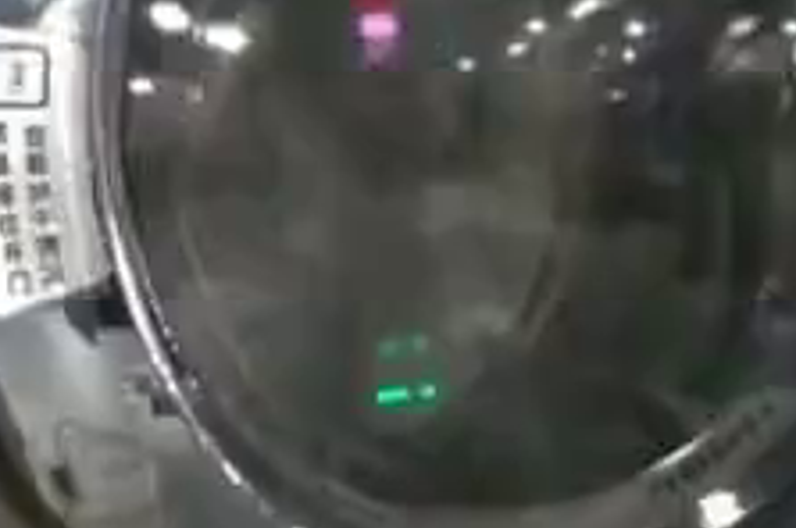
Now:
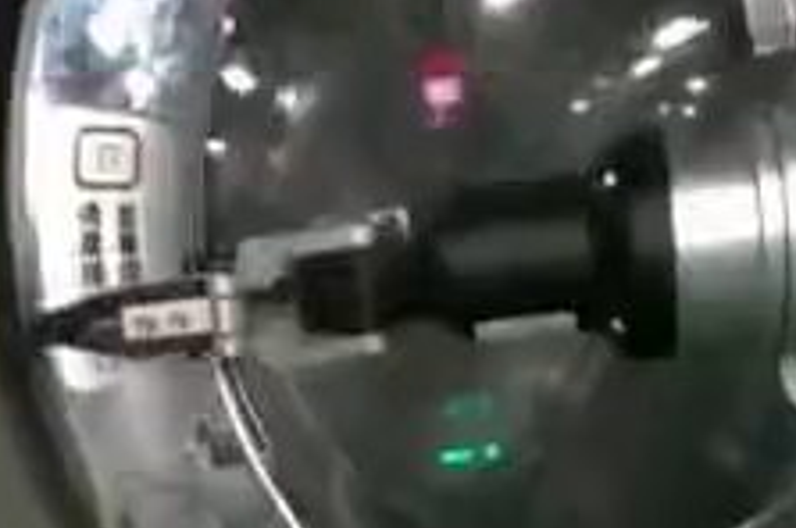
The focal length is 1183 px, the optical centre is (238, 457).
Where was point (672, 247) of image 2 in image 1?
moved
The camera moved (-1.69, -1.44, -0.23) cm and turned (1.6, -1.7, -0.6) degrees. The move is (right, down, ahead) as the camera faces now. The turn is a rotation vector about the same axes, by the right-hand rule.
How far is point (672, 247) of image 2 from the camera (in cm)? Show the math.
Match in image 1: it moved, so can't triangulate
Estimated depth ~ 30.1 cm
